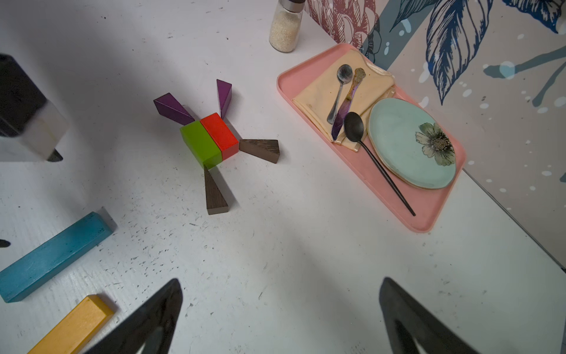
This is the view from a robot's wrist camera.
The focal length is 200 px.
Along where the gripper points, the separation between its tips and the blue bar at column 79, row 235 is 4.1 inches.
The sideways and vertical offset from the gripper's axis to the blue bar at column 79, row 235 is 8.8 inches left and 2.5 inches down.
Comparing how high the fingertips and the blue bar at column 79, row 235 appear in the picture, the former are lower.
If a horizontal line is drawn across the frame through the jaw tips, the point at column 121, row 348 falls below it.
